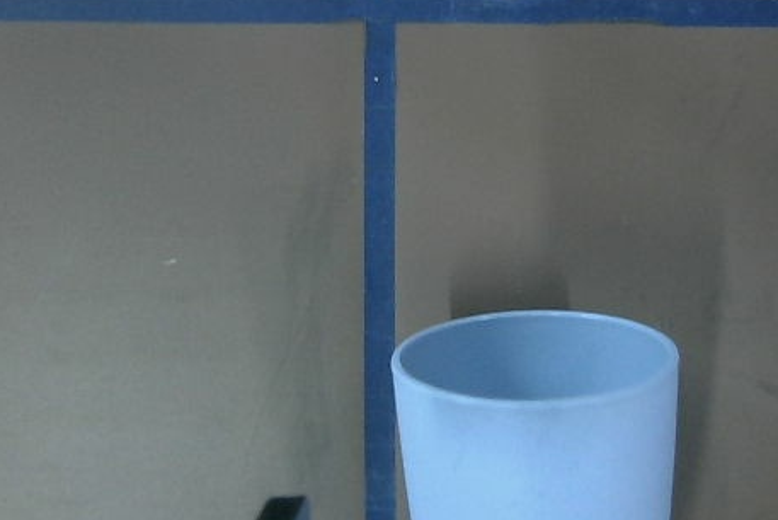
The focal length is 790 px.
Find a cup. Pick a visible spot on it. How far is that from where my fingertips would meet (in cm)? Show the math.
Where the fingertips would meet: at (545, 509), depth: about 16.0 cm
Cup: at (538, 413), depth: about 18.4 cm
Ahead = object depth - fingertip depth = 18.4 - 16.0 = 2.4 cm
Right of the fingertips: about 0.0 cm
Down from the fingertips: about -1.4 cm
Straight-line distance = sqrt(ahead^2 + right^2 + down^2) = sqrt(2.4^2 + 0.0^2 + (-1.4)^2) = 2.8 cm
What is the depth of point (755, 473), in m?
0.27
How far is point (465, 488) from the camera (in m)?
0.20
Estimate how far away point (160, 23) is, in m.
0.25
